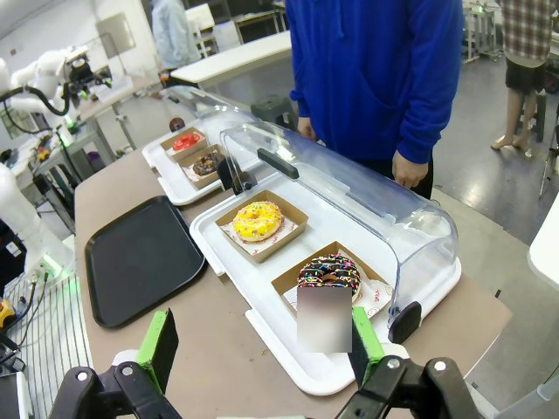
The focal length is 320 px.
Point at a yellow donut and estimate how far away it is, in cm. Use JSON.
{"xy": [257, 222], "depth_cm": 58.1}
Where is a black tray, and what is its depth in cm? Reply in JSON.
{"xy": [142, 257], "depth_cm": 64.0}
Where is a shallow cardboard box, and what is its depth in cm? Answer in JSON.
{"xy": [290, 211], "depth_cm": 59.8}
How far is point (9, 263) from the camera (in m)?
1.25
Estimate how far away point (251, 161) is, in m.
0.68
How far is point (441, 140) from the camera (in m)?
2.16
